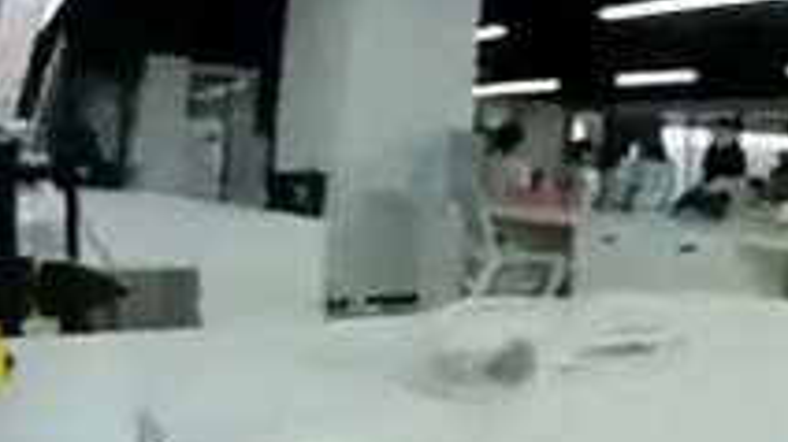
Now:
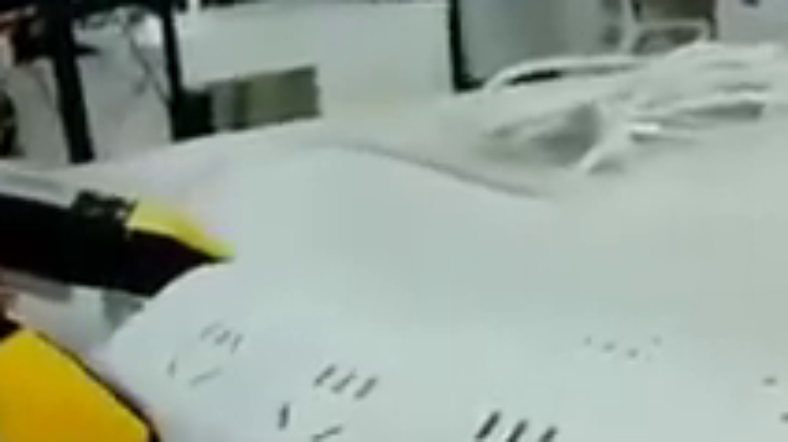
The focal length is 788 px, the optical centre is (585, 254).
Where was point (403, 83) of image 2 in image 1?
[282, 297]
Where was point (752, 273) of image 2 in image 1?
out of view
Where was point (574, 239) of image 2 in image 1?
out of view
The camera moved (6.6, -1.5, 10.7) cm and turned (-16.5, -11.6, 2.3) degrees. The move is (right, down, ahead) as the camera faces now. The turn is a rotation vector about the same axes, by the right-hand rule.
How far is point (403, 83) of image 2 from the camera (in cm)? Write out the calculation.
Same point in image 1: (282, 297)
Lens distortion: too large to triangulate
Depth by eye: about 209.9 cm
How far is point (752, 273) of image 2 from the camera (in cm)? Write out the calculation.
Same point in image 1: out of view, so can't triangulate
Depth by eye: about 29.2 cm
